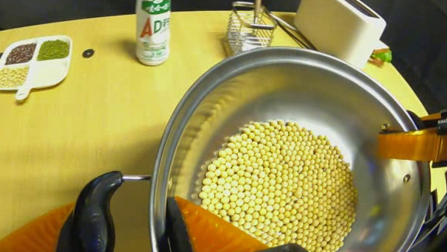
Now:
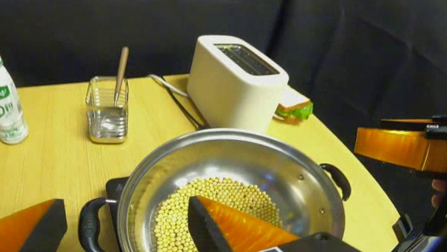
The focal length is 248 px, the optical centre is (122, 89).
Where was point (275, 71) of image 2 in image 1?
[374, 15]
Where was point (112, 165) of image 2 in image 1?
hidden
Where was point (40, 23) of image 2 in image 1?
out of view
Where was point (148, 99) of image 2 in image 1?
hidden
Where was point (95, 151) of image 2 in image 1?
hidden
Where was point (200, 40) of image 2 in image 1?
out of view
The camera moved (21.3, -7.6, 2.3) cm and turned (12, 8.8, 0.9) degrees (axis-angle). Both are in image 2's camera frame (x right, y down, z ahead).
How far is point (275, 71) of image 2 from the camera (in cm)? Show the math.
In image 1: (374, 15)
Lens distortion: too large to triangulate
Depth by eye ~ 38.9 cm
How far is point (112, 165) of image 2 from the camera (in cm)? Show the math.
In image 1: hidden, so can't triangulate
Depth by eye ~ 41.9 cm
